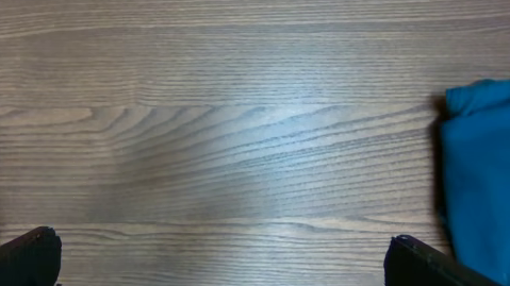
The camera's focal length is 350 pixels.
The z-distance from the camera to the plain mid-blue garment at (503, 134) is 35 centimeters.
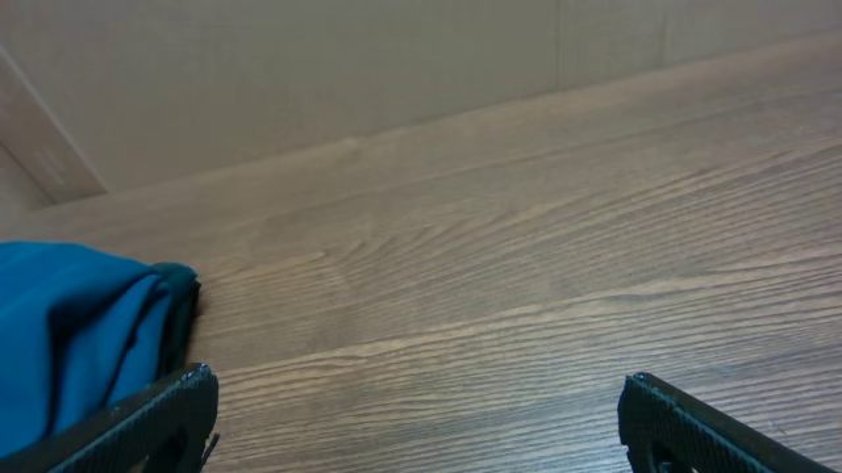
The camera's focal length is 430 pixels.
The z-distance from the camera to the plain mid-blue garment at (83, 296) is 25 centimeters.
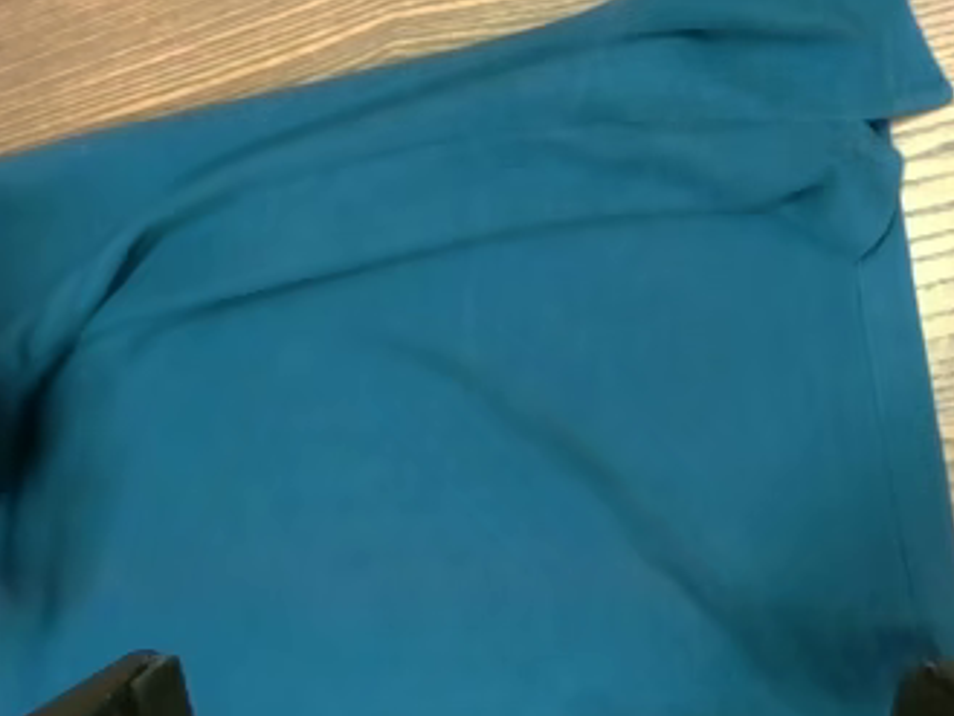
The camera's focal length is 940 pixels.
The z-distance from the camera to the plain mid-blue garment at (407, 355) is 44 centimeters.
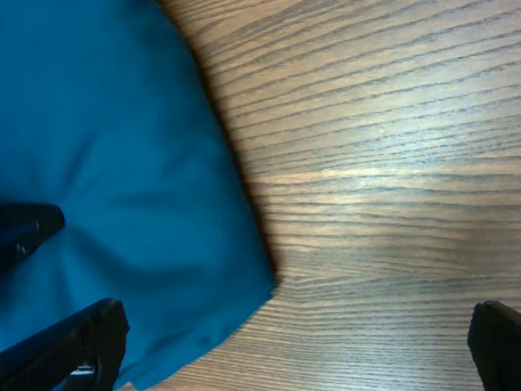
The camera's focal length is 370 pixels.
The z-distance from the camera to the blue fabric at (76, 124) is 26 centimeters.
